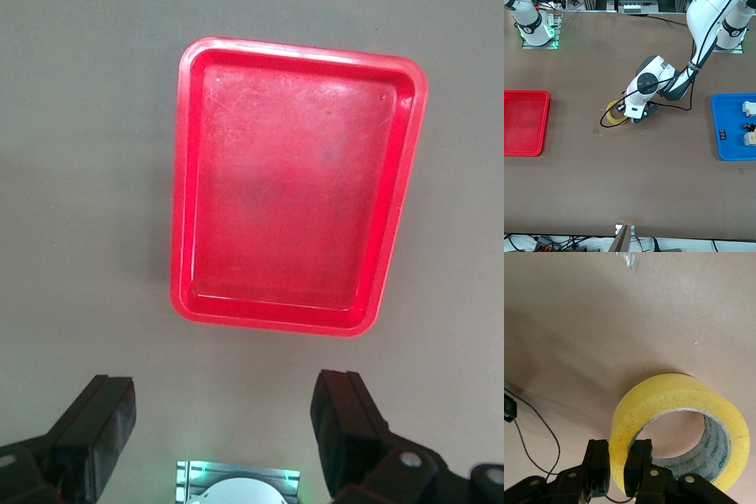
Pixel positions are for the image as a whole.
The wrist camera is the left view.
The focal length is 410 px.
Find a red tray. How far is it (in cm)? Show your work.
Position in the image: (297, 186)
Edges: (275, 328), (306, 48)
Size in the image = sqrt((306 - 275)^2 + (328 - 48)^2) = 282 px
Real size ≈ 33.1 cm
Distance = focal length * real size / size in the image = 410 * 33.1 / 282 = 48.1 cm
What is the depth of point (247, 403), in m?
0.605
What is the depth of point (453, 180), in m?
0.487
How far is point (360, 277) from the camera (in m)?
0.527
